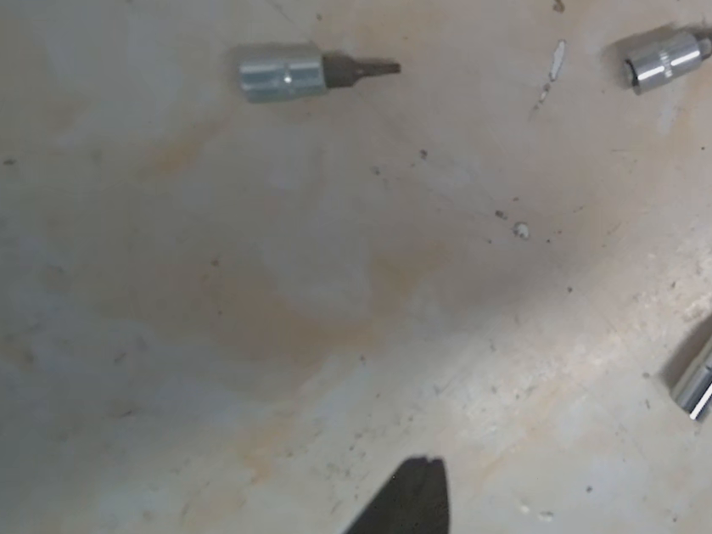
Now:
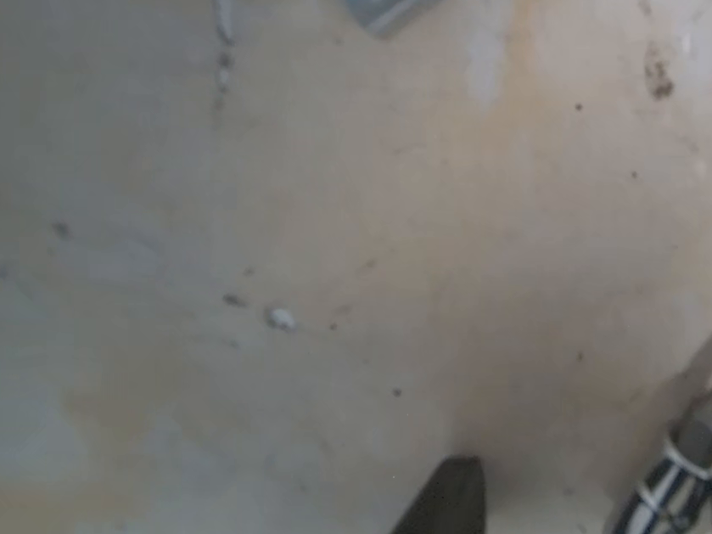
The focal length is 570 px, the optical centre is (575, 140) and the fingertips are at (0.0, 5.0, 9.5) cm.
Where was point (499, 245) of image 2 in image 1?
[648, 212]
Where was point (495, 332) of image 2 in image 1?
[633, 261]
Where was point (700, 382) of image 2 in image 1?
out of view
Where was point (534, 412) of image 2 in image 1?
[640, 316]
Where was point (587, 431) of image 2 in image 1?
[666, 335]
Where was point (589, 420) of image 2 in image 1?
[668, 327]
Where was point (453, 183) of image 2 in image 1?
[636, 173]
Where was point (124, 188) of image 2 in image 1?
[468, 139]
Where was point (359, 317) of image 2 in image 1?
[564, 238]
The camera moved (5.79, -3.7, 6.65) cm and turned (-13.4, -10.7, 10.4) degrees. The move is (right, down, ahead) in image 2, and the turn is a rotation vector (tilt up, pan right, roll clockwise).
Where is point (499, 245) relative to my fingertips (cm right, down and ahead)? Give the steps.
Match in image 1: (648, 212)
Lens distortion: small
Corrected for the turn = (648, 212) rotated by (13.4, 10.7, -10.4) degrees = (760, 54)
Shift in x = 760 - 499 = 261 px
Pixels from centre = 760 - 575 = 185 px
Depth = (focal length * move right - pixels from centre * move ahead) / shift = (570 * 5.79 - 185 * 6.65) / 261 = (3300.3 - 1230.25) / 261 = 2070.05 / 261 = 7.9 cm
Right of the camera = (x - centre x) * depth / focal length = (499 - 575) * 7.9 / 570 = -1.1 cm
Down from the camera = (y - centre y) * depth / focal length = (245 - 140) * 7.9 / 570 = 1.5 cm
From the fingertips = (right, down, depth) - fingertips = (-1.1, 1.5, 7.9) - (0.0, 5.0, 9.5) = (-1.1, -3.5, -1.6) cm
If I closed now, would that point be between the fingertips? no
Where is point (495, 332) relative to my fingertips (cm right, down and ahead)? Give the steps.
Match in image 1: (633, 261)
Lens distortion: small
Corrected for the turn = (633, 261) rotated by (13.4, 10.7, -10.4) degrees = (751, 106)
Shift in x = 751 - 495 = 256 px
Pixels from centre = 751 - 575 = 176 px
Depth = (focal length * move right - pixels from centre * move ahead) / shift = (570 * 5.79 - 176 * 6.65) / 256 = (3300.3 - 1170.4) / 256 = 2129.9 / 256 = 8.3 cm
Right of the camera: about -1.2 cm
Down from the camera: about 2.6 cm
From the fingertips = (right, down, depth) - fingertips = (-1.2, 2.6, 8.3) - (0.0, 5.0, 9.5) = (-1.2, -2.4, -1.2) cm
If I closed now, would that point be between the fingertips? no
